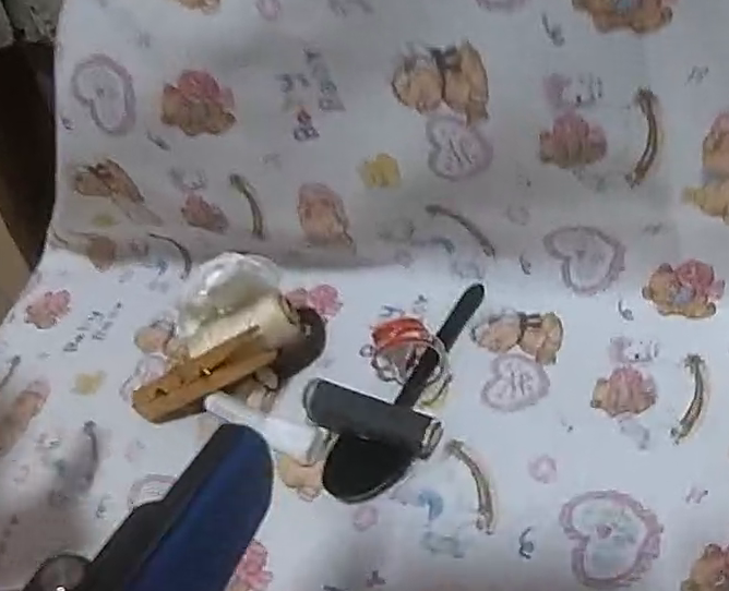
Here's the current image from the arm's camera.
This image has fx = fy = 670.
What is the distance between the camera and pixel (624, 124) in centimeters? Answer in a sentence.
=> The estimated depth of pixel (624, 124) from the camera is 20.9 cm.
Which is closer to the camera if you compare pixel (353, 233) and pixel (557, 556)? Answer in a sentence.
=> Of pixel (353, 233) and pixel (557, 556), nearest the camera position is pixel (557, 556).
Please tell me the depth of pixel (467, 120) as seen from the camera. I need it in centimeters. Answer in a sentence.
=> Pixel (467, 120) has a depth from the camera of 22.7 cm.
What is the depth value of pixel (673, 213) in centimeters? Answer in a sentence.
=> The camera is separated from pixel (673, 213) by 23.0 cm.
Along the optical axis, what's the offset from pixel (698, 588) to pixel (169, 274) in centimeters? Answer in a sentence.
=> From the viewpoint, pixel (169, 274) is farther than pixel (698, 588) by approximately 18.5 cm.
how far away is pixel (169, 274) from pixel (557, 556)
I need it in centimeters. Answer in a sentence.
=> The segment joining pixel (557, 556) and pixel (169, 274) has a length of 24.9 cm.
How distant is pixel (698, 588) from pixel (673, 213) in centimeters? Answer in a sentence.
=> From pixel (673, 213) to pixel (698, 588) it is 13.8 cm.
